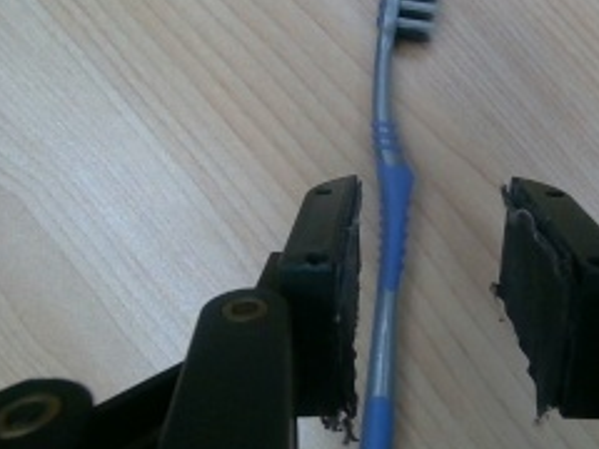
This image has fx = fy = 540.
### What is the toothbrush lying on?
A wood-grain surface

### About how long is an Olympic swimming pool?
An Olympic swimming pool is 50 metres long.

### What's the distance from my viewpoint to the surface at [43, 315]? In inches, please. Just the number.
7.1

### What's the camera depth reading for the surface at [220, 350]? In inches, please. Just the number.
2.6

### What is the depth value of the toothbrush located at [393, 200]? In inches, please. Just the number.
6.3

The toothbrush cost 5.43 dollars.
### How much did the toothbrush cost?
5.43 dollars

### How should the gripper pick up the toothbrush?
Close gently around the handle and avoid touching the bristles.

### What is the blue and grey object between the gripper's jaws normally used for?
Cleaning teeth

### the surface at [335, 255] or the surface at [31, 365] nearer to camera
surface at [335, 255]

